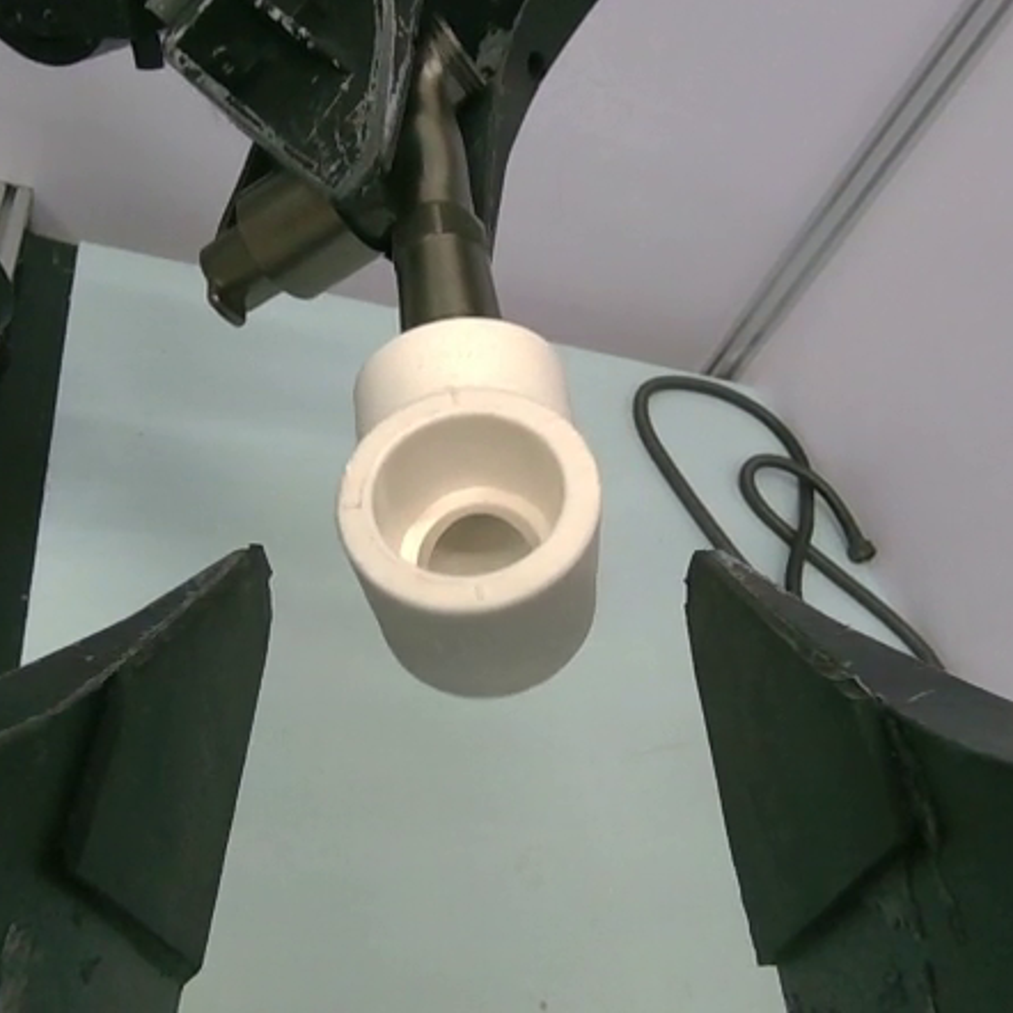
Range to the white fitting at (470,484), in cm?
Maybe 13.0 cm.
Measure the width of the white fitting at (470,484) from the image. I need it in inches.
About 1.3 in.
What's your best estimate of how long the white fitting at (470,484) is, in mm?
Looks like 57 mm.
